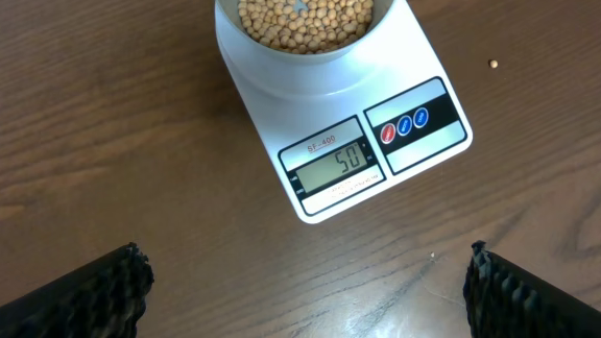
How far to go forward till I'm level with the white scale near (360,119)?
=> The forward distance from the fingertips along the tool axis to the white scale near (360,119) is 6.8 in.
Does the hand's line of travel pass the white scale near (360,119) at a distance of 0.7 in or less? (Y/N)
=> N
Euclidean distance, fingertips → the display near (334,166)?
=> The gap from the gripper tips to the display near (334,166) is around 6.5 in.
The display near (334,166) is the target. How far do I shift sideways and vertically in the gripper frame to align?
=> The alignment correction needed for the display near (334,166) in the tool frame is 0.7 in to the right and 2.1 in down.
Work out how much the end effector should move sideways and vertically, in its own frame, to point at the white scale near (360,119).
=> To center the white scale near (360,119) on the tool axis, the gripper moves 1.5 in to the right and 0.8 in down.
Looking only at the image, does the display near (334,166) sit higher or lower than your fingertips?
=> The display near (334,166) is higher in the image.
